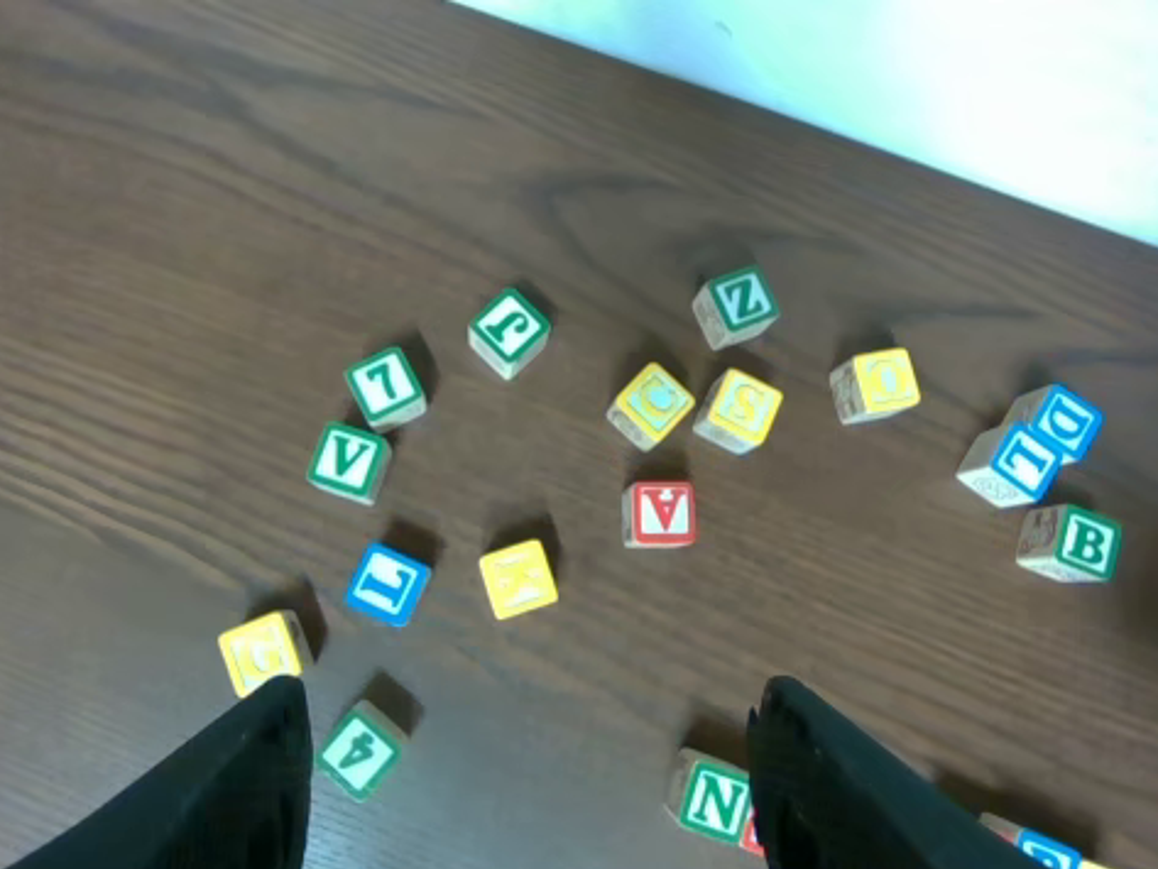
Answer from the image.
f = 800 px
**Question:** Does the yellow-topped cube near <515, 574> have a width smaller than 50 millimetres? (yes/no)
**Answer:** yes

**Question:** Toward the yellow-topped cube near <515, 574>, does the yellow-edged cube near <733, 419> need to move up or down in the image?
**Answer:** down

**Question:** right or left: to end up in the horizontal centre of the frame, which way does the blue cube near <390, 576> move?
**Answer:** right

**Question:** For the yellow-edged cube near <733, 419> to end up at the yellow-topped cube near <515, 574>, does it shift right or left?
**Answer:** left

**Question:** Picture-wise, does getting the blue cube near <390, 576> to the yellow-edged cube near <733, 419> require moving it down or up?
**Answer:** up

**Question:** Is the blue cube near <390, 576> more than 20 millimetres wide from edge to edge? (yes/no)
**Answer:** yes

